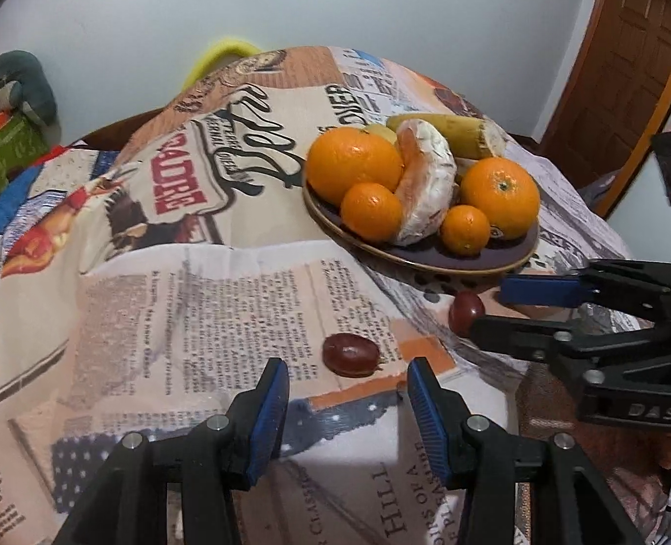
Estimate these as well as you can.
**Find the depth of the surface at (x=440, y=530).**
8.3 centimeters.

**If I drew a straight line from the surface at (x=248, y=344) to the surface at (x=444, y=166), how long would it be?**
14.8 centimeters.

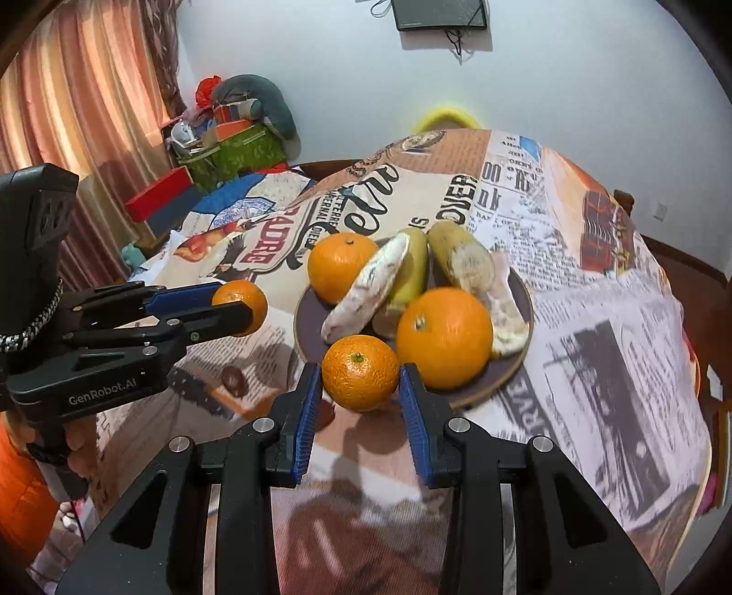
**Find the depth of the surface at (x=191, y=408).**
18.9 centimeters.

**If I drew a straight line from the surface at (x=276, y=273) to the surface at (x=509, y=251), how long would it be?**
25.5 centimeters.

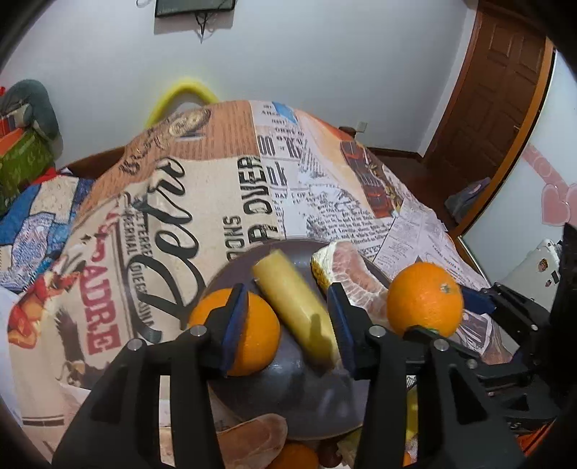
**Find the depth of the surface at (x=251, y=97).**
111.1 centimeters.

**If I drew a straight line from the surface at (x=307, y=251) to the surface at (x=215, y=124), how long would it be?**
31.4 centimeters.

